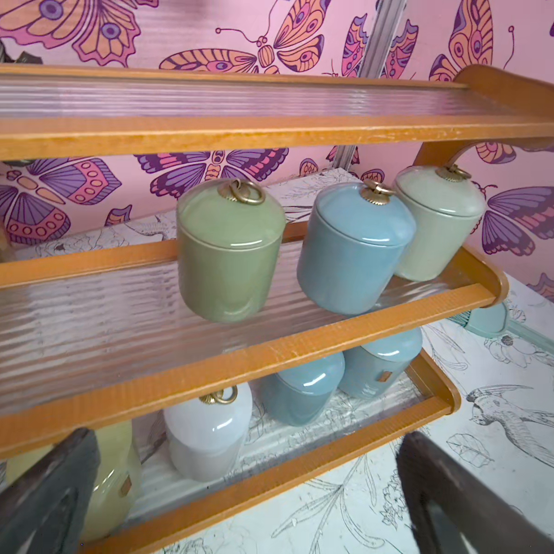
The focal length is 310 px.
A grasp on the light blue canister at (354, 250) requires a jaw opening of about 69 mm.
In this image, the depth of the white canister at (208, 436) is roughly 242 mm.
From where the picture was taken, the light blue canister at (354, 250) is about 217 mm away.
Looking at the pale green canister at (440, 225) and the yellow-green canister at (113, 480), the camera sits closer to the yellow-green canister.
